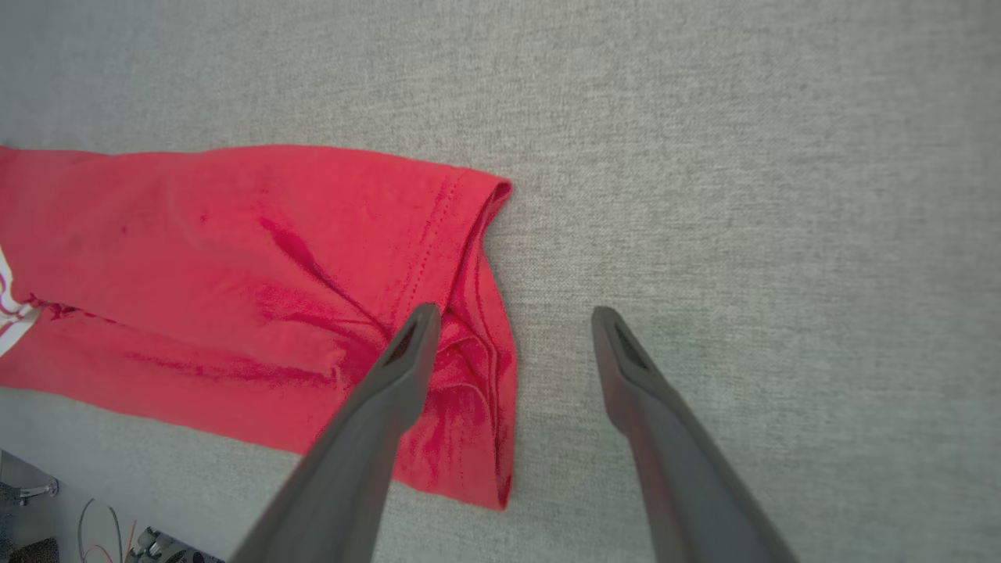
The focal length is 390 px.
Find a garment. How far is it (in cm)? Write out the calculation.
Position in the image: (235, 258)
Opposite edges: (234, 438), (286, 146)
Size in pixels = sqrt((286 - 234)**2 + (438 - 146)**2) = 297 px
True size ~ 13.4 cm
Distance = focal length * true size / size in pixels = 390 * 13.4 / 297 = 17.6 cm
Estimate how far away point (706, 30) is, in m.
0.121
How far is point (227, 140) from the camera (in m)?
0.183
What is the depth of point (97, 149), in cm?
21.9
